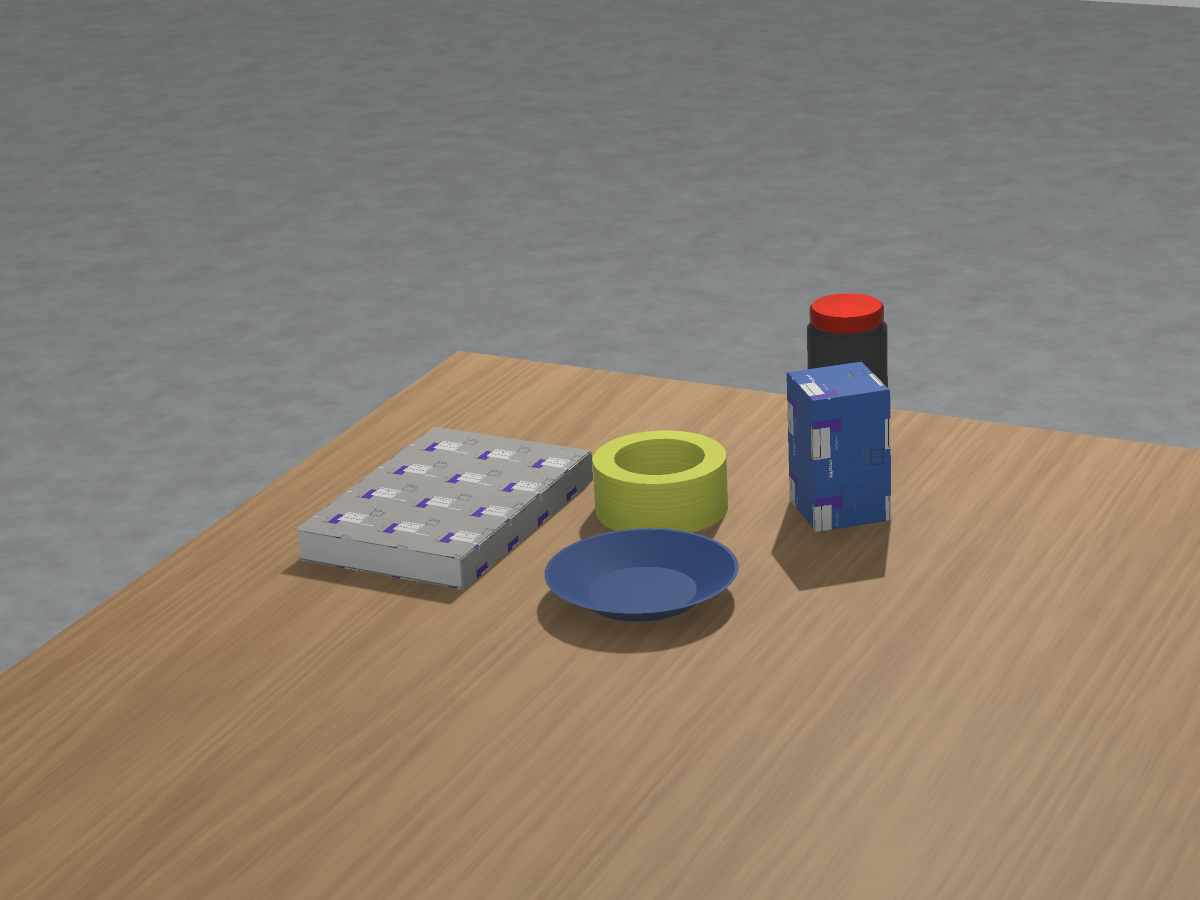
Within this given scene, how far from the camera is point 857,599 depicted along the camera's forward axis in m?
2.052

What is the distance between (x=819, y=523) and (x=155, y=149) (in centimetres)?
394.3

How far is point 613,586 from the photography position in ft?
6.843

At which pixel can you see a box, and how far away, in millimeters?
(839, 446), 2143 millimeters

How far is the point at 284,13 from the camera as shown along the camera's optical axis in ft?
22.869

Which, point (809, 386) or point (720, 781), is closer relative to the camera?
point (720, 781)

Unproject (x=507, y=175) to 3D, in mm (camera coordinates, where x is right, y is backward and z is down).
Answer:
(-194, -5550, -576)

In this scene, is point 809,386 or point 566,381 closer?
point 809,386

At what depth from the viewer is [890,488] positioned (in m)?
2.170

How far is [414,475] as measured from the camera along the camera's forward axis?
2.248 m

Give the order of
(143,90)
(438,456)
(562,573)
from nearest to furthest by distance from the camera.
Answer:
(562,573)
(438,456)
(143,90)

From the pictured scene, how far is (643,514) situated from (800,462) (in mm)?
137

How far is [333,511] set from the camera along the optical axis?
218.8 centimetres

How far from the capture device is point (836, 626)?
6.602 feet

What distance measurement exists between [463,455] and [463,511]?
117 millimetres

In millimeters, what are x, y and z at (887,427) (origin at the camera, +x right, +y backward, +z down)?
(233, -2148, -18)

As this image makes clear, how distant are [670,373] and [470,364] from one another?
1928 millimetres

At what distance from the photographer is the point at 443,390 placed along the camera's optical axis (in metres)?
2.498
